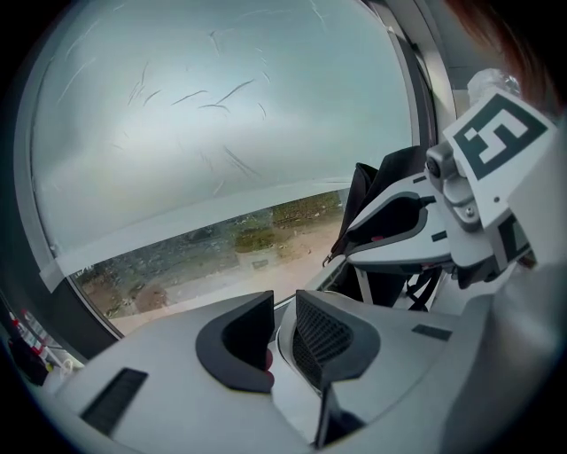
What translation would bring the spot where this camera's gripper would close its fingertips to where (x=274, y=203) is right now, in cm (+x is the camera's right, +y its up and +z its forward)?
(-2.9, 10.0, 17.0)

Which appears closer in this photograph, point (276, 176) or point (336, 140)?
point (276, 176)

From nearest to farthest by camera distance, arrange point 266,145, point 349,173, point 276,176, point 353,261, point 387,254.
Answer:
1. point 387,254
2. point 353,261
3. point 266,145
4. point 276,176
5. point 349,173

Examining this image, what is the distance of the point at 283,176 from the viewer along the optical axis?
10.67 inches

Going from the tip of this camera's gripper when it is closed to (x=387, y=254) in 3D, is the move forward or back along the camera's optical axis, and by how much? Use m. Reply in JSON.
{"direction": "back", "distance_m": 0.018}

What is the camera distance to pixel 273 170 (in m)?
0.26

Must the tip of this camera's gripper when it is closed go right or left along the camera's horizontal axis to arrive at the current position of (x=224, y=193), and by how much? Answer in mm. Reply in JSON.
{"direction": "left", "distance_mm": 116}

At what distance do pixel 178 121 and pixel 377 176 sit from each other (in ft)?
1.22

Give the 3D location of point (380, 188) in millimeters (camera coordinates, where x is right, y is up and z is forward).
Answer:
(189, 73, 225)

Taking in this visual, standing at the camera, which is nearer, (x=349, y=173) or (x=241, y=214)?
(x=241, y=214)

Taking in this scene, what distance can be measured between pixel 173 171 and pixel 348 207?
0.38m

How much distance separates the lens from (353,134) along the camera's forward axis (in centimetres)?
33.6

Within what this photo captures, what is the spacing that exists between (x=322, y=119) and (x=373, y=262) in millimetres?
341

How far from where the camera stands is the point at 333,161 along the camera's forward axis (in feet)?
1.07

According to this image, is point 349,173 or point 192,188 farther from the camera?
point 349,173

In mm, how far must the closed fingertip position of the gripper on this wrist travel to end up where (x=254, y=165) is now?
217

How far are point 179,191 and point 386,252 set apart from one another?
289 millimetres

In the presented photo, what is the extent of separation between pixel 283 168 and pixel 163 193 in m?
0.23

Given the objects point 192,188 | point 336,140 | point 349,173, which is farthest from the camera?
point 349,173

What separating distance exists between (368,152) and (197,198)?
1.763ft

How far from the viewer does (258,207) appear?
0.27 meters

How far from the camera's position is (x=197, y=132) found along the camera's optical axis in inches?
6.76

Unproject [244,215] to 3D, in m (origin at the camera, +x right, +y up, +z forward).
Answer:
(-0.080, 0.021, 0.260)

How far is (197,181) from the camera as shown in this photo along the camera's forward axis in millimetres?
198

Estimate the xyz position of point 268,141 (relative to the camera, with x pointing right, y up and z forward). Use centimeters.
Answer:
(-3.0, 16.2, 23.3)

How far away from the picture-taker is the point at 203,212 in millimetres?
219

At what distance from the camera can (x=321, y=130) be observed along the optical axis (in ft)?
0.92
